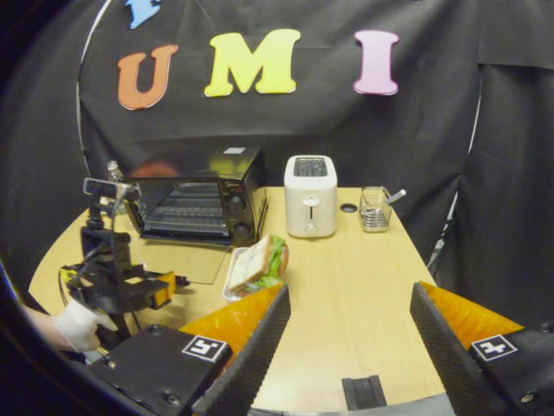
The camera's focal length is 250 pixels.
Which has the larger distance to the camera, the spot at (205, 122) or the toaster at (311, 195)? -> The spot at (205, 122).
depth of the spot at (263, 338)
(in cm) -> 10.0 centimetres.
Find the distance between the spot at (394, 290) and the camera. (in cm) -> 42.2 centimetres.
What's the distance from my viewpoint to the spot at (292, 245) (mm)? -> 592 millimetres.
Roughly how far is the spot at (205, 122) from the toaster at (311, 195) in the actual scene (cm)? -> 61.9 centimetres.
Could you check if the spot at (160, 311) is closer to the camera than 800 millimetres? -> Yes.
